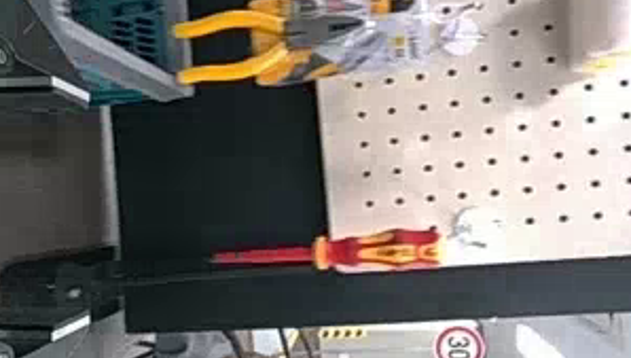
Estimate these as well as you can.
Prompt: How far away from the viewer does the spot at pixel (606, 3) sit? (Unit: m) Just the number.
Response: 0.352

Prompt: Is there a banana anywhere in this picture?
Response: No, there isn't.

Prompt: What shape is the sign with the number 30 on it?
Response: The sign is round.

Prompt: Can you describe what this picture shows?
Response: A sideways view shows a red and yellow screwdriver and yellow-handled pliers in clear packaging by a pale pegboard, with dark gripper fingers at the left edge.

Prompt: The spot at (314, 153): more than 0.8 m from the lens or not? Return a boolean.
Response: False

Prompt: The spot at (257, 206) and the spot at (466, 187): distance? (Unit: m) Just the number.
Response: 0.218

